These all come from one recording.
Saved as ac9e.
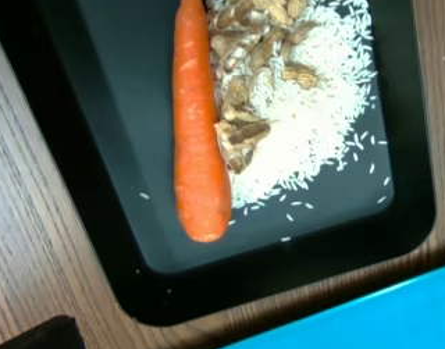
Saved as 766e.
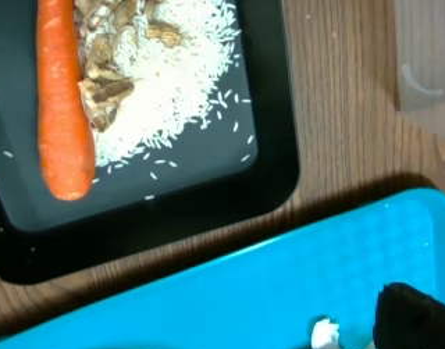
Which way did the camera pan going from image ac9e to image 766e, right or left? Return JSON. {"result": "right"}
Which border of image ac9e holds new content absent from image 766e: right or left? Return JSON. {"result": "left"}
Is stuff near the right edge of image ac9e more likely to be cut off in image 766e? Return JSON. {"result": "no"}
